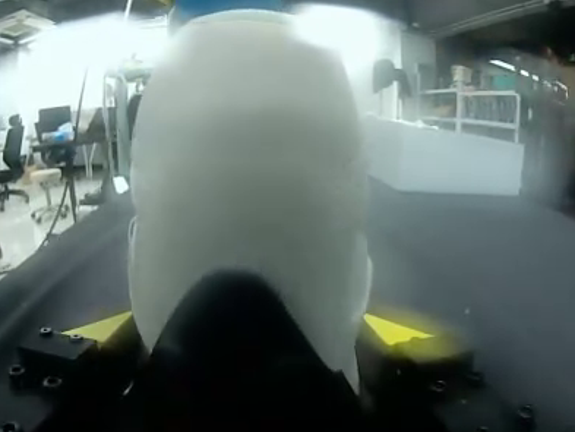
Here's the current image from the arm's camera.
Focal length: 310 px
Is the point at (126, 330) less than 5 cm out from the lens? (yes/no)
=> No.
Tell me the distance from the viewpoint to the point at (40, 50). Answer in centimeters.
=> Depth: 309.5 cm.
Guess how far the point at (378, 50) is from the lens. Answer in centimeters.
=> 441.1 cm, roughly.
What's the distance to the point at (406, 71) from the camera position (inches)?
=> Maybe 179.7 in.
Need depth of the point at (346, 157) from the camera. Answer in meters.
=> Close to 0.075 m.
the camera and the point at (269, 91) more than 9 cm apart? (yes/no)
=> No.
